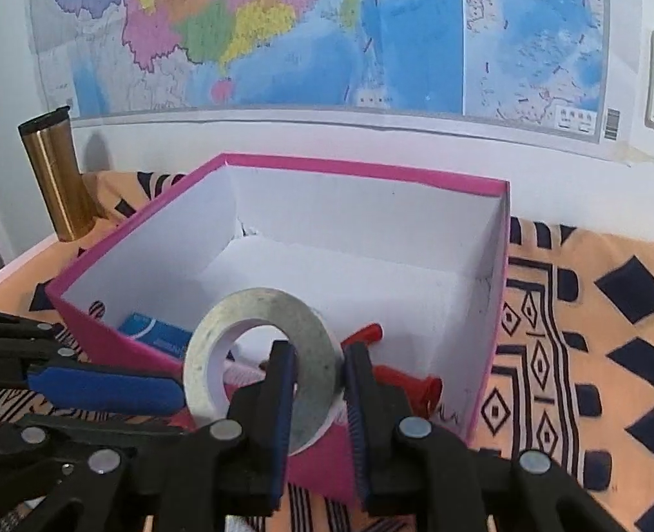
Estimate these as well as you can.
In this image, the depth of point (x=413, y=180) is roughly 33 cm.
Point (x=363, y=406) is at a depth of 9 cm.
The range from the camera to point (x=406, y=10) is 30 cm.
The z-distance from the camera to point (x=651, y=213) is 29 cm.
